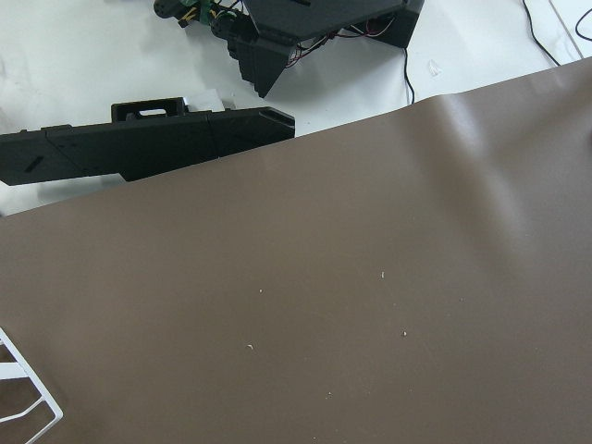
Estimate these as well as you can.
Relative to the camera, the point at column 238, row 154 is deeper than the point at column 392, row 410 by 7.6 cm.
Looking through the camera, the point at column 69, row 377 is about 46.7 cm away.
Of the point at column 29, row 373 and the point at column 157, row 80, the more distant from the viewpoint is the point at column 157, row 80.
Looking through the camera, the point at column 124, row 43 is about 70.6 cm away.
Relative to the camera, the point at column 531, row 80 sits at a depth of 60.4 cm.
As the crow flies, the point at column 531, row 80 to the point at column 124, row 43 is 62.9 cm.
